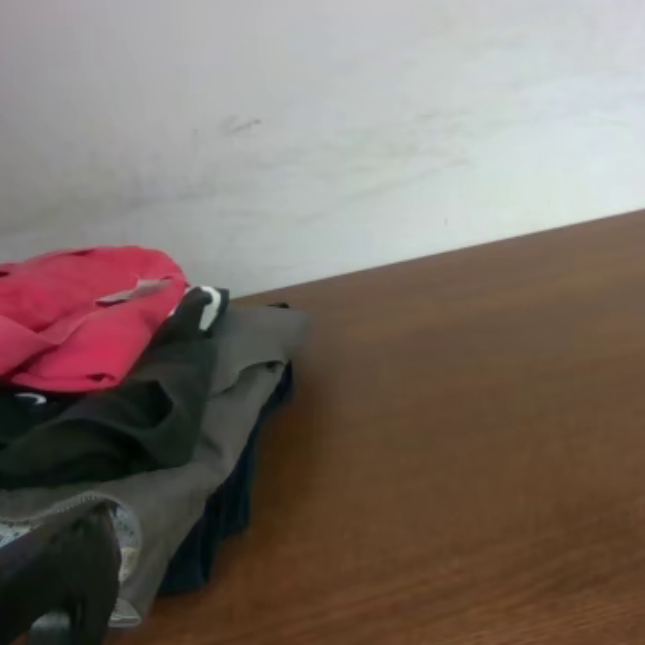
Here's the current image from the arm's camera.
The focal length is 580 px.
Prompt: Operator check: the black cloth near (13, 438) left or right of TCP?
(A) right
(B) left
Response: (B)

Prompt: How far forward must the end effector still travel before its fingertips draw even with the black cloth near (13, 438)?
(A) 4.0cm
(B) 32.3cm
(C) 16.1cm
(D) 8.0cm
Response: (C)

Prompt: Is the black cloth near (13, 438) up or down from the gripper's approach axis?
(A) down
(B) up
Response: (A)

